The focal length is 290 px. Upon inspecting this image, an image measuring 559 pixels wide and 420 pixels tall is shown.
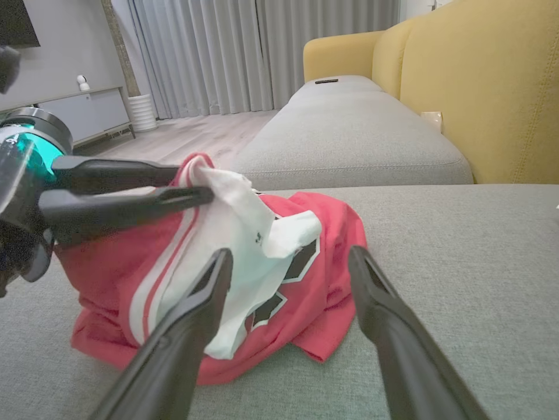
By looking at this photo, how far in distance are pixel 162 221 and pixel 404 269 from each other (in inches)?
7.31

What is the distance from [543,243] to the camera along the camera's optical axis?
0.793 ft

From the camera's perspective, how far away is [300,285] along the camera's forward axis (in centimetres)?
17.8

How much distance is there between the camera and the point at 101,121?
2.59 meters

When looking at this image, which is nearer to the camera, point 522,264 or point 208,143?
point 522,264

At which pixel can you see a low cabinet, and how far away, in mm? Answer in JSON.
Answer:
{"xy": [87, 114], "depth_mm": 2430}

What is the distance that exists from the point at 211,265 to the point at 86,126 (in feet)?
9.50

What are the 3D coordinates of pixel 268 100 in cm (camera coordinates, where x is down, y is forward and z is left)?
(-138.0, 373.1, 14.2)

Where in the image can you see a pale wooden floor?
(188,131)

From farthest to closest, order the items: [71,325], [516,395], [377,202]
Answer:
[377,202] → [71,325] → [516,395]

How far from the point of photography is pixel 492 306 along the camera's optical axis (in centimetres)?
18.6

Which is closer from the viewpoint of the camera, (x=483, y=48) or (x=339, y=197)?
(x=339, y=197)

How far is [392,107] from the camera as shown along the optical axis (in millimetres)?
1004

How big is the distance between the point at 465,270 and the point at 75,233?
264 mm

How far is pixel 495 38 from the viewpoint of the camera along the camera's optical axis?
551 millimetres

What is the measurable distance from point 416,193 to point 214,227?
30.3 cm

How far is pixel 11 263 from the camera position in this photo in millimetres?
134

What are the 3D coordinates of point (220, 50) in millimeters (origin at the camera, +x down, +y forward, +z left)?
(-1900, 3570, 699)

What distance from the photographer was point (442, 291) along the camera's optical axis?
20.3 cm
